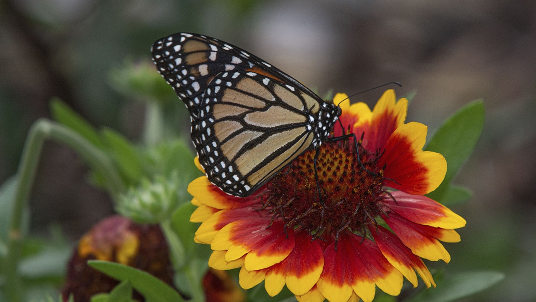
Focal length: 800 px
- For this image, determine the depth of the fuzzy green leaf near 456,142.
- 18 cm
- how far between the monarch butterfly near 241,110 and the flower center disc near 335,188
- 3 cm
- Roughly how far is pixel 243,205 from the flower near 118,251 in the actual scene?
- 4 cm
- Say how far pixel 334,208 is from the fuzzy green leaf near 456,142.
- 3 cm
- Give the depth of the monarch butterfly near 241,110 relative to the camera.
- 19 cm
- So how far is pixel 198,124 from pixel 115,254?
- 4 cm
